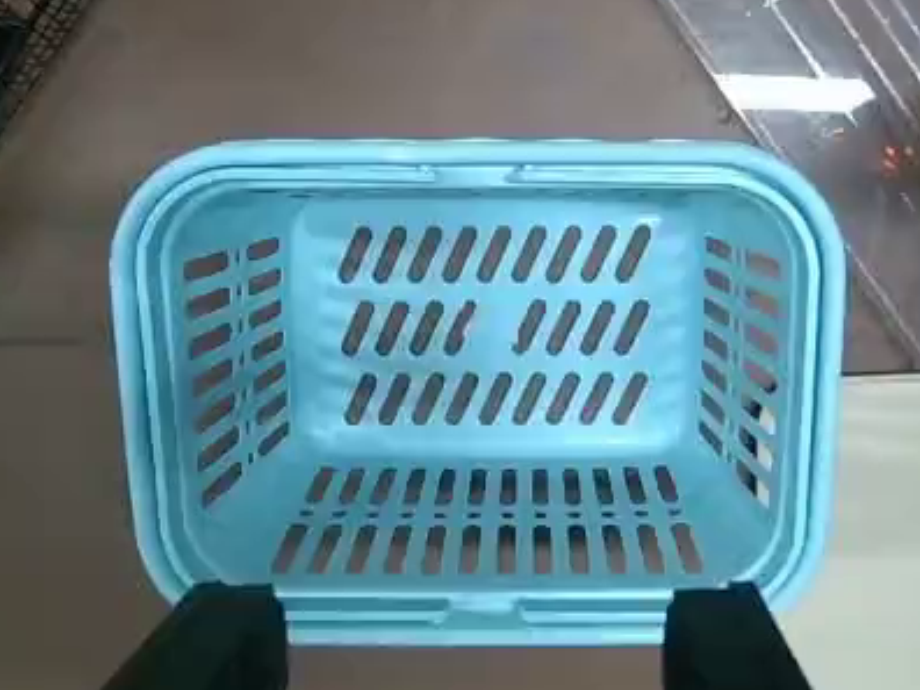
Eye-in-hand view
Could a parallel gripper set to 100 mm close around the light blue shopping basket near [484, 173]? No
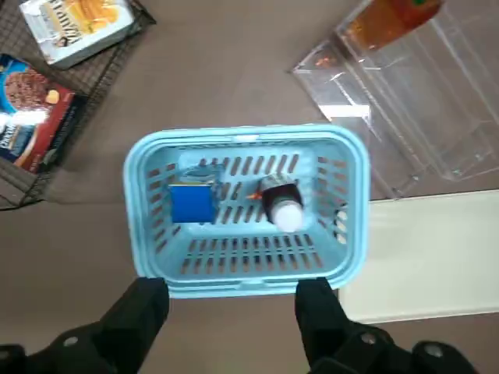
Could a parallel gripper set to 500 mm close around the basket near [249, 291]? Yes
